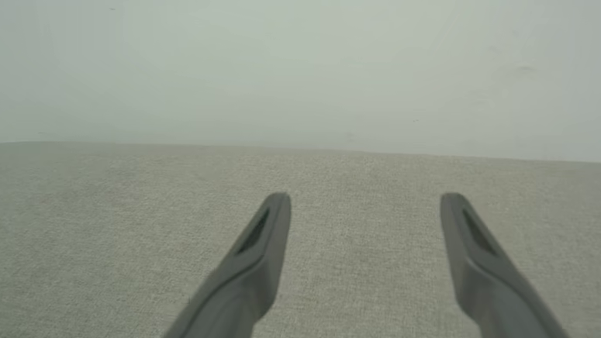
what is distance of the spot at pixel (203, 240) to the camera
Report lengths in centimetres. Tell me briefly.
35.0 centimeters from the camera.
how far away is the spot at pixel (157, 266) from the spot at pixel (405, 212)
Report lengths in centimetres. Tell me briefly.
Estimated: 21.9 centimeters.
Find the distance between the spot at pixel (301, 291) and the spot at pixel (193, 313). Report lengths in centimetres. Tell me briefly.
Looks like 22.0 centimeters.
